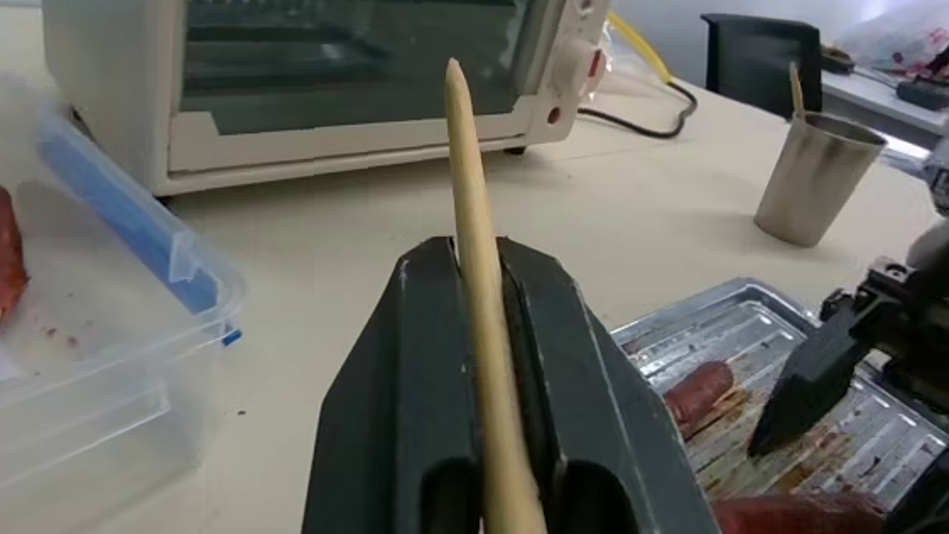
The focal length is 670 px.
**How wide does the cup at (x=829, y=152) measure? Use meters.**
about 0.056 m

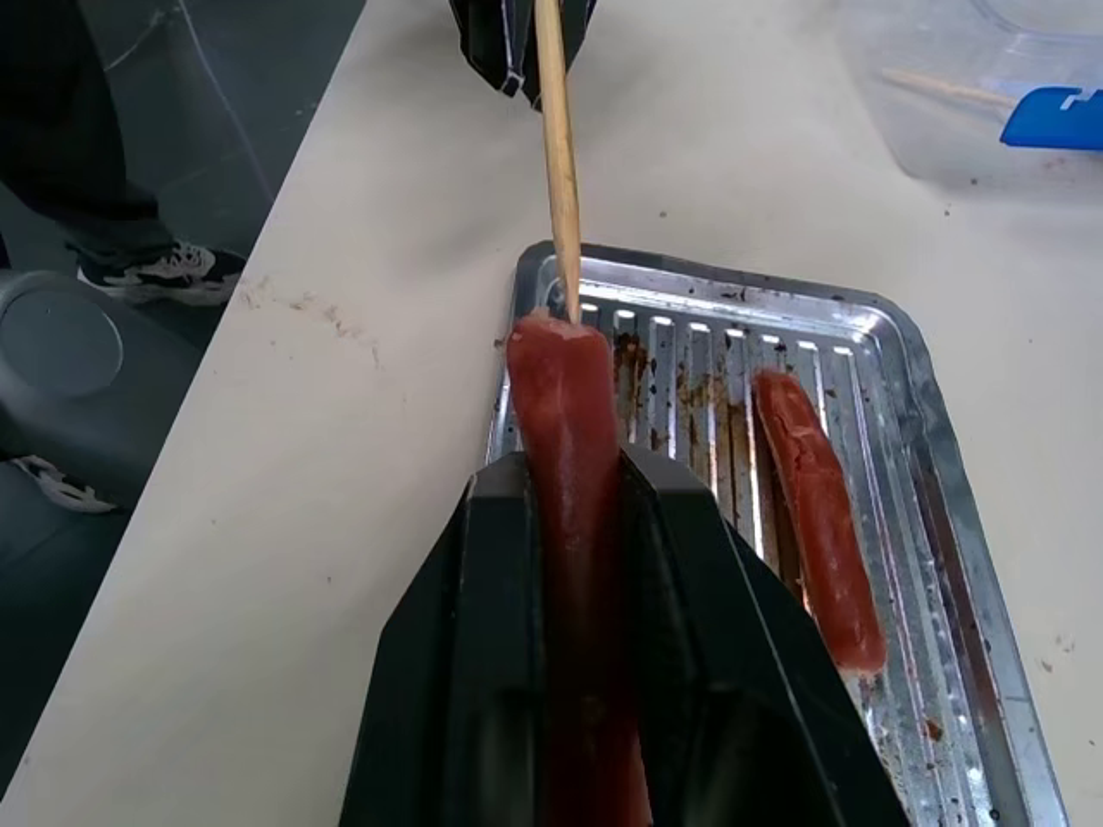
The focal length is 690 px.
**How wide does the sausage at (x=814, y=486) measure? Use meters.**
about 0.015 m

